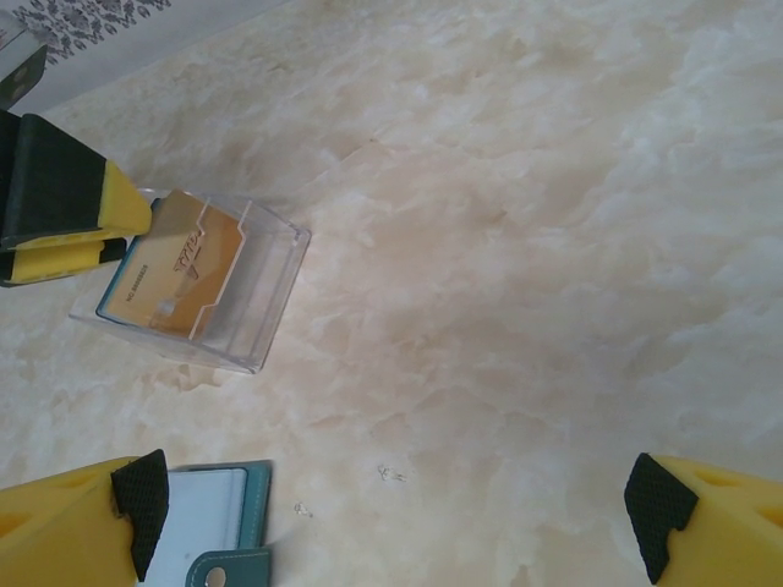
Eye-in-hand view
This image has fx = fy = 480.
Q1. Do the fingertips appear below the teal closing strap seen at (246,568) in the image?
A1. No.

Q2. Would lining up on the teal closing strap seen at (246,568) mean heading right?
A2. No.

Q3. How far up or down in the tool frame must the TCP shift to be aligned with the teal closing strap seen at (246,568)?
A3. Down 141 mm.

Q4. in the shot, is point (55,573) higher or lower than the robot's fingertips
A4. Lower.

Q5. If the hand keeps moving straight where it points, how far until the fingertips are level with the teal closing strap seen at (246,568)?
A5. About 79 mm.

